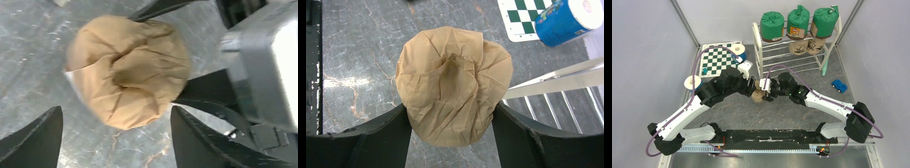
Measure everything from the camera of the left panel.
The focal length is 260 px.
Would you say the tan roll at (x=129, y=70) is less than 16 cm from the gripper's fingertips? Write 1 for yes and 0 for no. 1
